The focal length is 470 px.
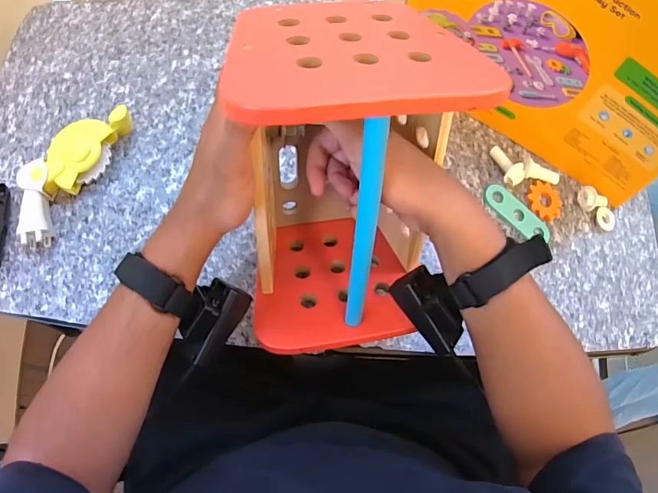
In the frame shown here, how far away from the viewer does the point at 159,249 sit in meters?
0.317

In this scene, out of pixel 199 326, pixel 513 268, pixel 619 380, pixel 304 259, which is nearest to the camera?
pixel 513 268

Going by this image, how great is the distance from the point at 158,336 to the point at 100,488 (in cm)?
13.4

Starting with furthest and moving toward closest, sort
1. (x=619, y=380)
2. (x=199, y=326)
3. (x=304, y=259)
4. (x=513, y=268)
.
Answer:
(x=619, y=380), (x=304, y=259), (x=199, y=326), (x=513, y=268)

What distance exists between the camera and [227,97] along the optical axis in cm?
23.7

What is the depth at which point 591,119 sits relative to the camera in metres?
0.482

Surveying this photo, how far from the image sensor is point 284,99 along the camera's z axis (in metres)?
0.237

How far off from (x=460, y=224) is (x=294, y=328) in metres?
0.176

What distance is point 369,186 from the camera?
295mm

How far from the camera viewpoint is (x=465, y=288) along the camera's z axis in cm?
32.6

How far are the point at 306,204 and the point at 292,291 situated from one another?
0.099 metres

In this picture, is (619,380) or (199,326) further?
(619,380)

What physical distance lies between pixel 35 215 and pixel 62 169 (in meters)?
0.061

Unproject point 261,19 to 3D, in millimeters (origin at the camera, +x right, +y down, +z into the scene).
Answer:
(-44, -162, 306)

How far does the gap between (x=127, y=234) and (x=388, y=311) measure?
11.22 inches

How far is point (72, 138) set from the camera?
0.461 metres

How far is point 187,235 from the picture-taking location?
12.47 inches

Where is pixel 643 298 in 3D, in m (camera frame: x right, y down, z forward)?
(0.437, 0.075, 0.537)

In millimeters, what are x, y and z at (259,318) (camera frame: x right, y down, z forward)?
(-60, 63, 409)

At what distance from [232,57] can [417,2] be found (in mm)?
296

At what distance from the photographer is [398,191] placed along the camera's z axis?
31.3 centimetres

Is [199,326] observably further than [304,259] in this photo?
No

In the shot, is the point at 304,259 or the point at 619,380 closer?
the point at 304,259
